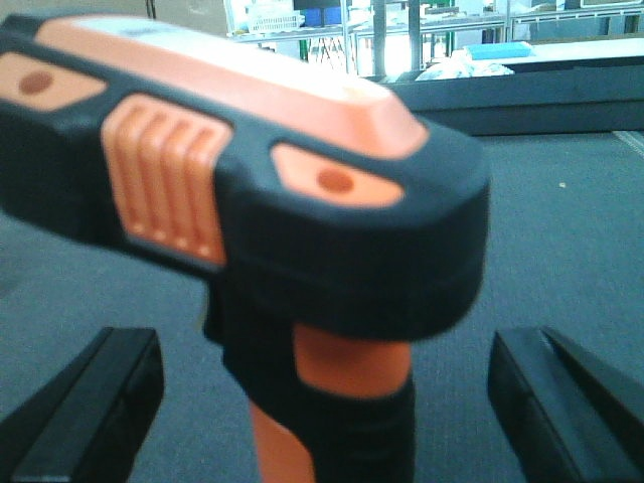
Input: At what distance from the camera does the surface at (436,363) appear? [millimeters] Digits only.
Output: 280
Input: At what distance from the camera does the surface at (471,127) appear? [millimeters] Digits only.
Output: 717
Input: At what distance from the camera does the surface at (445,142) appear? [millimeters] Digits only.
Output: 103
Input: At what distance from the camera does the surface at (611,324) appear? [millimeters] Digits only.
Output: 300
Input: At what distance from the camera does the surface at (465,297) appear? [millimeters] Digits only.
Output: 93
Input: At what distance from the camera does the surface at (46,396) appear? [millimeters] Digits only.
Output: 88
